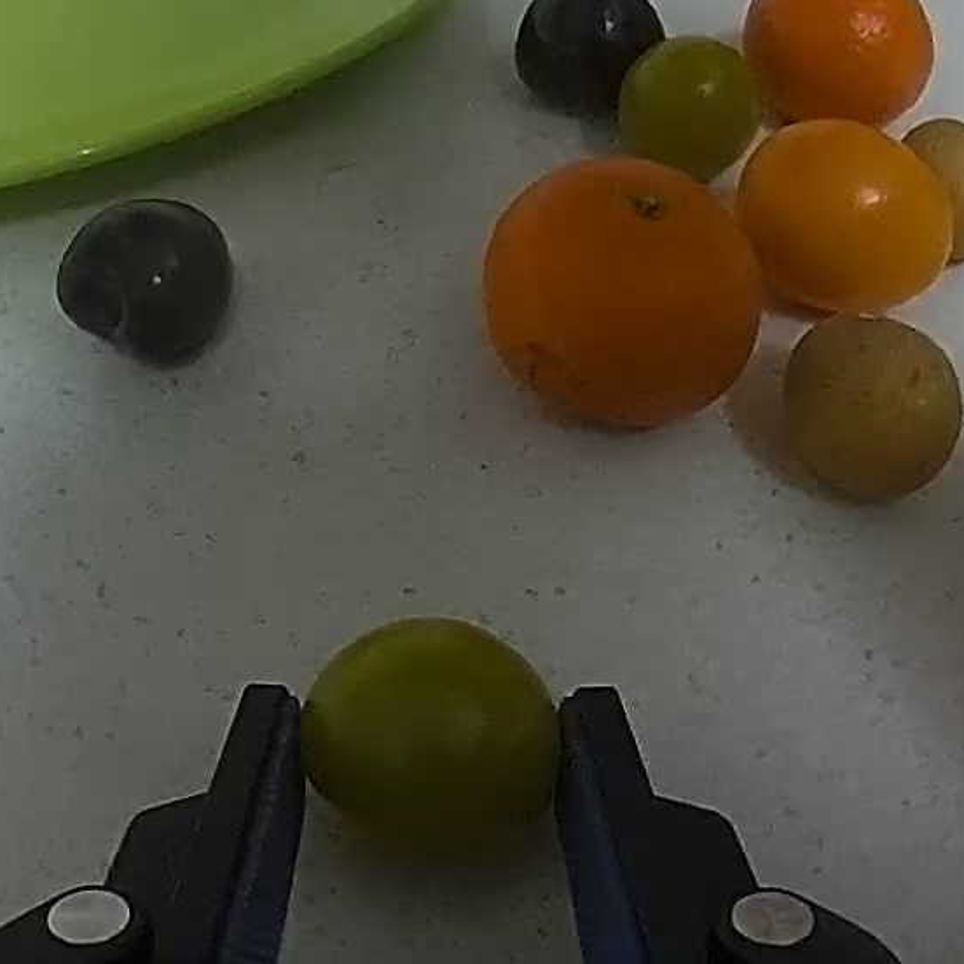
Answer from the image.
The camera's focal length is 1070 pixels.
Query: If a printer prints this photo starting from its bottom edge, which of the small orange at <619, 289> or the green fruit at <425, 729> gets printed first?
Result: the green fruit
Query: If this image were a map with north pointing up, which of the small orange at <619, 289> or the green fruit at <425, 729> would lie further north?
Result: the small orange
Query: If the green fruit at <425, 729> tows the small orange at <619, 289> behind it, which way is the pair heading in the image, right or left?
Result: left
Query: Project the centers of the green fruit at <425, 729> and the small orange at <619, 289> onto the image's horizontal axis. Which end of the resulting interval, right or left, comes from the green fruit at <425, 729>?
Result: left
